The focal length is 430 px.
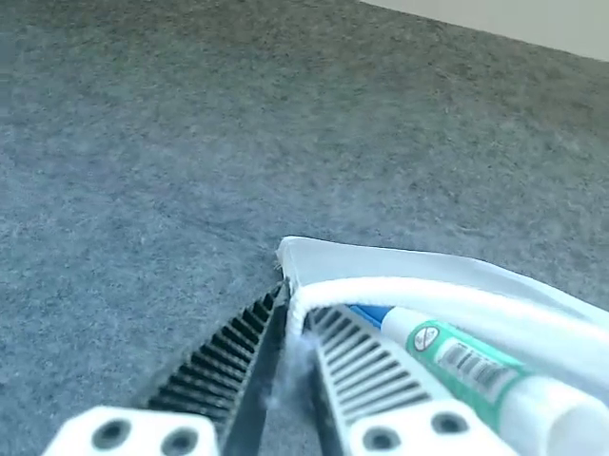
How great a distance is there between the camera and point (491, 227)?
0.31 m

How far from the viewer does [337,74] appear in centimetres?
38.1

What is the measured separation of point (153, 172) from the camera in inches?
12.94

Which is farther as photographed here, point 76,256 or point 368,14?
point 368,14

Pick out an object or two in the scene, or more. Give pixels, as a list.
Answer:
- green label (459, 360)

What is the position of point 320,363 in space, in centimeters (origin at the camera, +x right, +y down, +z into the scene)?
(0.4, 3.1, 10.0)

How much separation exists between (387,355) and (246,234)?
0.709 ft

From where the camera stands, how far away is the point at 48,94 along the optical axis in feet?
1.20

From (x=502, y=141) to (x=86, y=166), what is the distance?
32.8 cm

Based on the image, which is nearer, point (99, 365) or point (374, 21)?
point (99, 365)

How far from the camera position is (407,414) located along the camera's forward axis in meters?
0.08

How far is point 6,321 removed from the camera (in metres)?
0.27

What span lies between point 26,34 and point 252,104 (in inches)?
9.30

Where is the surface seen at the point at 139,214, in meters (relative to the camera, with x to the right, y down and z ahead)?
(-0.119, -0.011, 0.311)

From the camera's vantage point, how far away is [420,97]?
1.209 ft

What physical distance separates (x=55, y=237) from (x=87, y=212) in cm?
2.7

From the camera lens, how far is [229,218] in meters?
0.31
